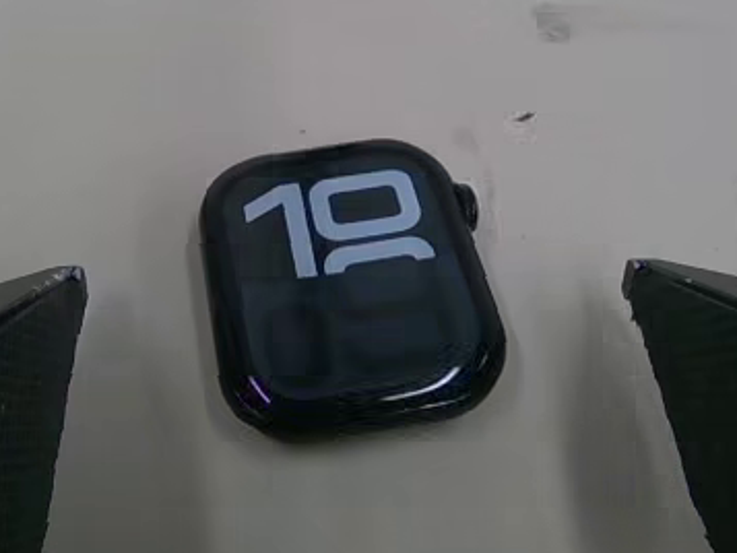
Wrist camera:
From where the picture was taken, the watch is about 10.3cm away.
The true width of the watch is 3.6cm.
